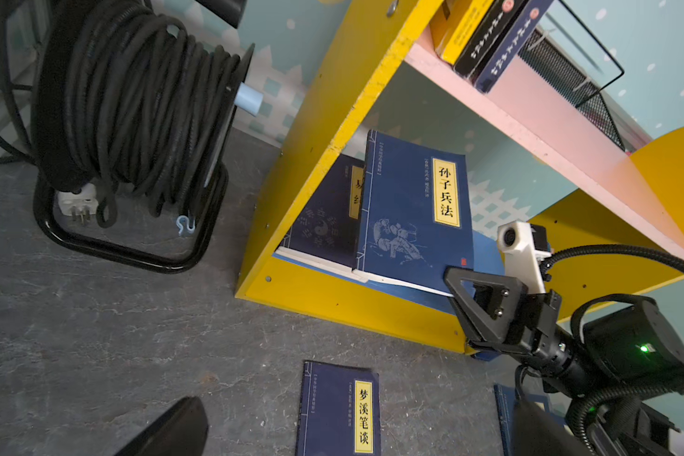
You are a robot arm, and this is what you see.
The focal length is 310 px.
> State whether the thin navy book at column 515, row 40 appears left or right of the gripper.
Right.
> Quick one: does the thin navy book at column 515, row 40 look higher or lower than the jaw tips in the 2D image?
Higher.
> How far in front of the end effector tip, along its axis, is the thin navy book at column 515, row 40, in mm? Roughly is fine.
About 160 millimeters.
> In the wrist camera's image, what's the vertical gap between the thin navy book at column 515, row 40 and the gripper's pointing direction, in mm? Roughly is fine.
Up 104 millimeters.
